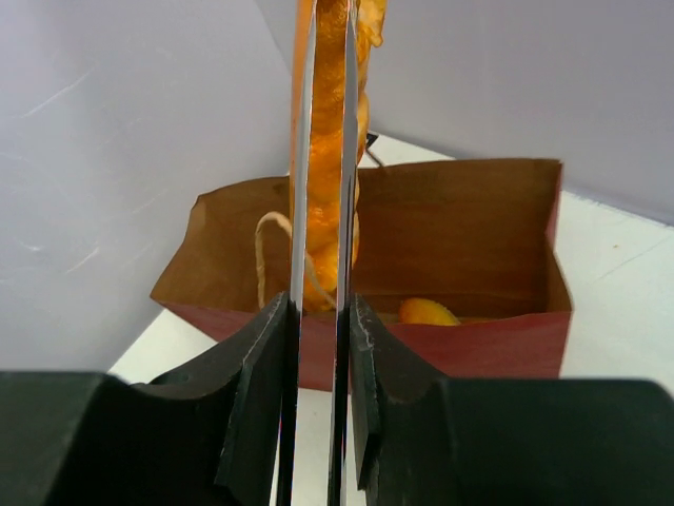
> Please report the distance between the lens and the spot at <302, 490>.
The spot at <302, 490> sits about 0.480 m away.
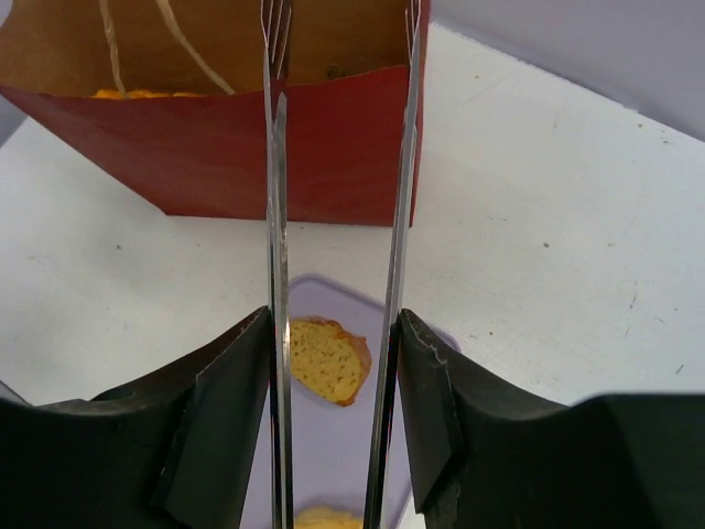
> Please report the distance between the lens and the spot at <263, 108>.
The spot at <263, 108> sits about 0.298 m away.
